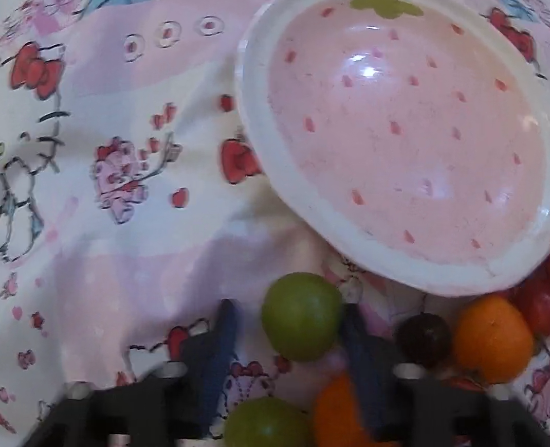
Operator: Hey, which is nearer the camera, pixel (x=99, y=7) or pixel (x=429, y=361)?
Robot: Pixel (x=429, y=361), it seems.
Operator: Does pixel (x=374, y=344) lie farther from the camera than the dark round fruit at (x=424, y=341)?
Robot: Nope.
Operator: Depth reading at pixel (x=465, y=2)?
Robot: The depth is 6.3 in.
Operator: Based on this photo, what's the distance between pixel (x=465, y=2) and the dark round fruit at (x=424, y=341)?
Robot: I get 9.2 in.
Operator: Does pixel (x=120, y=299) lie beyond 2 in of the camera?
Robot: Yep.
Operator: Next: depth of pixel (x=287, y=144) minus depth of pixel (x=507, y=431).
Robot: Just about 3.5 in.
